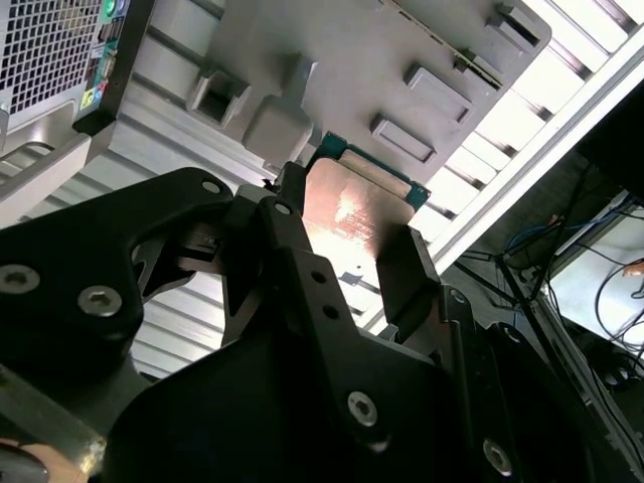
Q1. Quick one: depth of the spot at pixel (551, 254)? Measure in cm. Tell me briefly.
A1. 115.9 cm or so.

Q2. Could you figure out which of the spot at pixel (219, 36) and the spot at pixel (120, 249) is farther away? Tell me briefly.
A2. My answer is the spot at pixel (219, 36).

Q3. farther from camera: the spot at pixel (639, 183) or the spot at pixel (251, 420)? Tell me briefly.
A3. It would be the spot at pixel (639, 183).

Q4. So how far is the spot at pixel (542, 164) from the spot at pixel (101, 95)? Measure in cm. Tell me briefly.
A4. Straight line: 38.2 cm.

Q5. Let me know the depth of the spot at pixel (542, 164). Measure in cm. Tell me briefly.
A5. Maybe 36.1 cm.

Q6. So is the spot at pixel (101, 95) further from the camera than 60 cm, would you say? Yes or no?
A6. no

